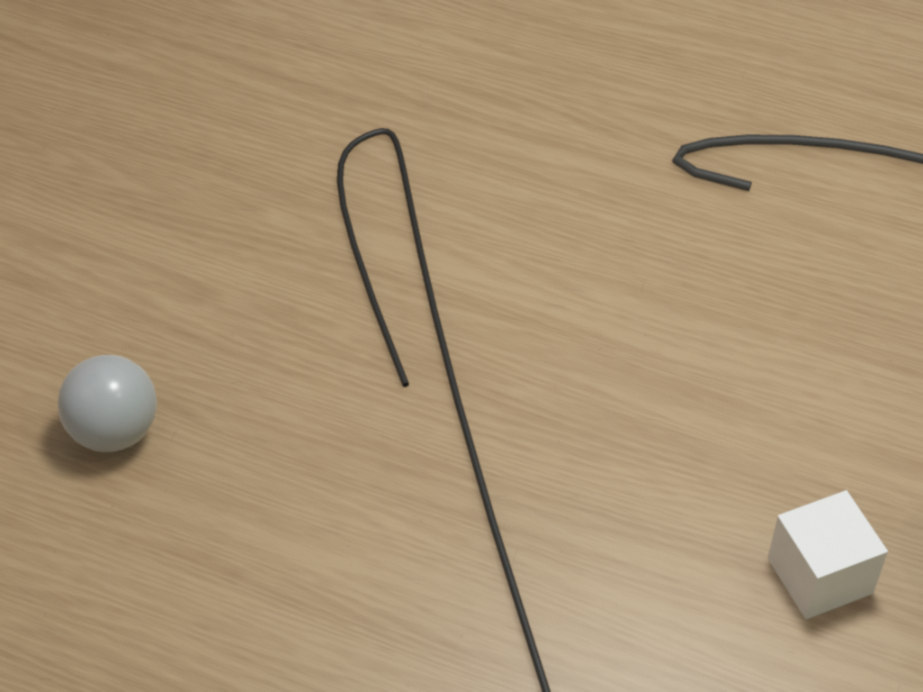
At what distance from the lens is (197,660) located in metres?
0.679

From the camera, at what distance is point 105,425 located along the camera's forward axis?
0.717 metres

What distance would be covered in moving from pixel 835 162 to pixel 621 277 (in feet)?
0.448

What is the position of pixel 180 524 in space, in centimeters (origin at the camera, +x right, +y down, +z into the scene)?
(-12.0, 7.6, 72.1)

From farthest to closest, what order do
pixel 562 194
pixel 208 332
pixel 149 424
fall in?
1. pixel 562 194
2. pixel 208 332
3. pixel 149 424

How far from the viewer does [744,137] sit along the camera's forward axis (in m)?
0.862

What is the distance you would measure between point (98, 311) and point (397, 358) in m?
0.146

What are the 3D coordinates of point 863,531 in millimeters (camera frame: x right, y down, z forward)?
(161, 74, 678)

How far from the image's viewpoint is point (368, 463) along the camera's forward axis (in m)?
0.740

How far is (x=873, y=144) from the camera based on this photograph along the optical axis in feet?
2.814

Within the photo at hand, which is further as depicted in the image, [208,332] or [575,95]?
[575,95]

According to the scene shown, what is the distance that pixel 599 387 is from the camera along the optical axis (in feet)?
2.513

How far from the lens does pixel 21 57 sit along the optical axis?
2.997 ft

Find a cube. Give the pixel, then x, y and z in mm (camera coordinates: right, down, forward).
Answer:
(827, 554), at (145, 83, 671)

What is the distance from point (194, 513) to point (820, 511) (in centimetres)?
26.3

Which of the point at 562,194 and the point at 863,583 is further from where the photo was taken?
the point at 562,194

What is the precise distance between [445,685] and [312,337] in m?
0.191

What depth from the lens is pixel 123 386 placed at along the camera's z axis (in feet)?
2.360
